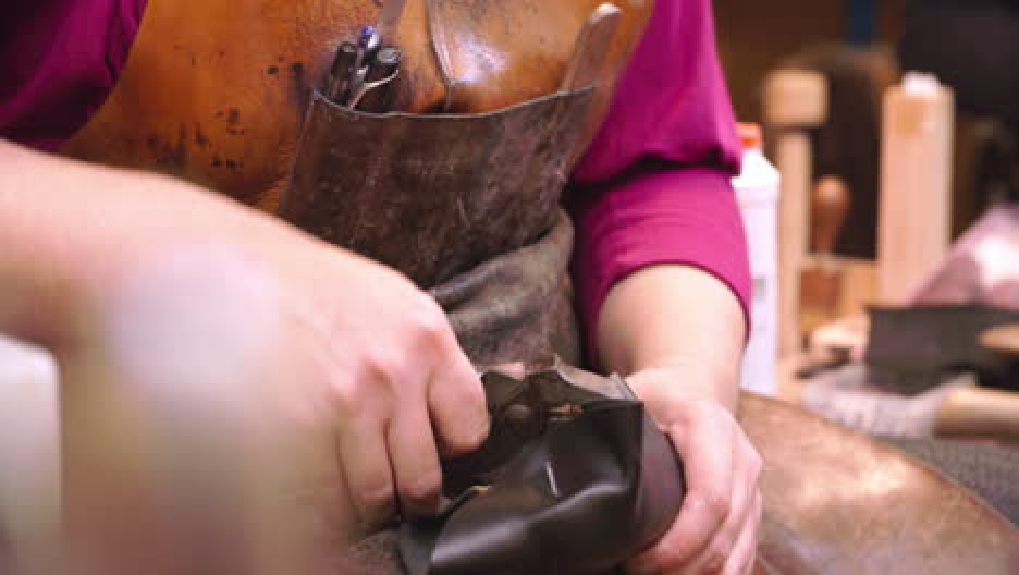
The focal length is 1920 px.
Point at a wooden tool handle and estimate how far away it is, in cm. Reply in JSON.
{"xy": [828, 212], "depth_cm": 210.9}
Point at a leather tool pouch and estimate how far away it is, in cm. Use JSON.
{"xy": [453, 210], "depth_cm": 109.9}
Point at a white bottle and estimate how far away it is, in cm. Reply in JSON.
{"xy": [760, 260], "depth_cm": 145.2}
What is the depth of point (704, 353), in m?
1.151
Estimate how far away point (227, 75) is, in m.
1.034
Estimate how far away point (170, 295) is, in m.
0.703
